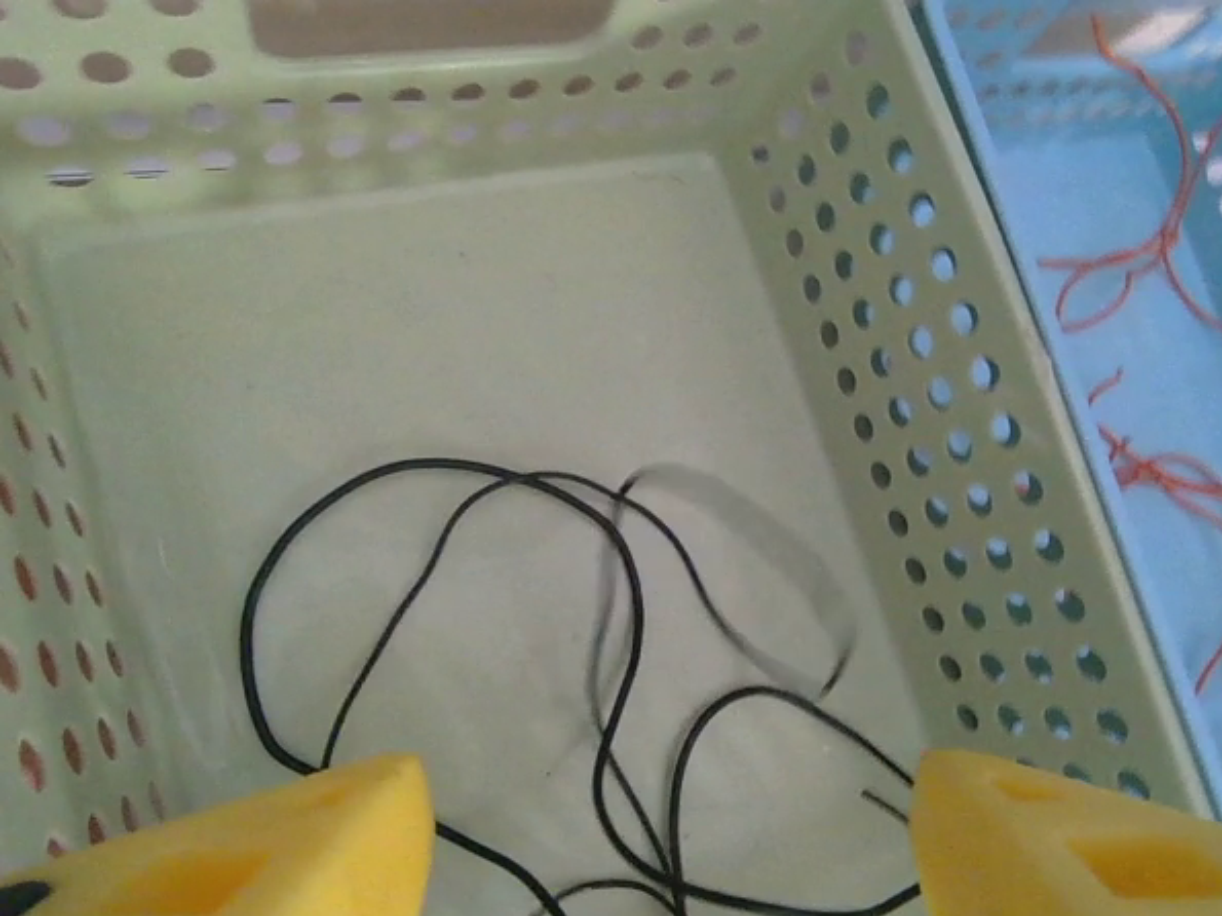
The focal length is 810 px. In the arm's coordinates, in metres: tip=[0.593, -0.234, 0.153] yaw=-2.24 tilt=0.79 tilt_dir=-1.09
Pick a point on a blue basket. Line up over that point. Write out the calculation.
Blue basket: at (1071, 138)
Going straight down, the gripper lands at: (493, 746)
Offset right in the image ≈ 0.212 m
Offset up in the image ≈ 0.222 m
Image right, in the arm's axes = (cos(yaw), sin(yaw)) = (cos(-2.24), sin(-2.24)) = (-0.620, -0.784)
Image up, in the arm's axes = (-sin(yaw), cos(yaw)) = (0.784, -0.620)
Move = offset right × image right + offset up × image up = 0.212 × (-0.620, -0.784) + 0.222 × (0.784, -0.620) = (0.043, -0.304) m
Target = tip + move = (0.593, -0.234) + (0.043, -0.304) = (0.636, -0.538) m
Distance to move = √(0.043² + (-0.304)²) = 0.307 m
Lined up already (within 0.02 m)? 0.307 ≥ 0.02, so no
